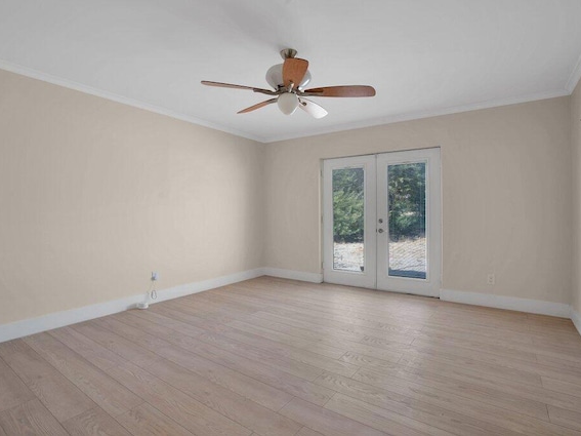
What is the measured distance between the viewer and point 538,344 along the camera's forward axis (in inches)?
109

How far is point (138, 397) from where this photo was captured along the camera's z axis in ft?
6.55

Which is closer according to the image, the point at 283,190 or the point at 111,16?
the point at 111,16

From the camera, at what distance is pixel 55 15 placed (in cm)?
216

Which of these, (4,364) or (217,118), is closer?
(4,364)

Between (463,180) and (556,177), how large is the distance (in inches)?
36.1

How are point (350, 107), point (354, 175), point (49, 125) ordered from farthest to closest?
point (354, 175), point (350, 107), point (49, 125)

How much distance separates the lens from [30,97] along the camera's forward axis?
9.88ft

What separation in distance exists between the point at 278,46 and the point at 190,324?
9.19 ft

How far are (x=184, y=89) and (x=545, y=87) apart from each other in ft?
13.0

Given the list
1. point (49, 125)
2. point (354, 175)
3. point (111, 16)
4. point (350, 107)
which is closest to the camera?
point (111, 16)

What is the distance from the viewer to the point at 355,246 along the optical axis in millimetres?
4939

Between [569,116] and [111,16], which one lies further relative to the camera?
[569,116]

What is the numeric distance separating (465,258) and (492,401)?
2374 mm

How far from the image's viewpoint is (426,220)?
4292 millimetres

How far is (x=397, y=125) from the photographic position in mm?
4463

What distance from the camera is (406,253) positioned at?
4.47 meters

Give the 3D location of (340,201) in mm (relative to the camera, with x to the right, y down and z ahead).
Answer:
(820, -269, 5083)

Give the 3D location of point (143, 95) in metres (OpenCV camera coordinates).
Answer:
(-1.73, -1.44, 3.67)

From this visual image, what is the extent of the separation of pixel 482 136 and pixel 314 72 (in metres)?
2.37

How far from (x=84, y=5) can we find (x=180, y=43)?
66cm

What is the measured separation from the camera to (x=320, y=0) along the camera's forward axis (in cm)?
201

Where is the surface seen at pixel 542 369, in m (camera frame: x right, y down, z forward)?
(1.89, 1.13, 2.33)
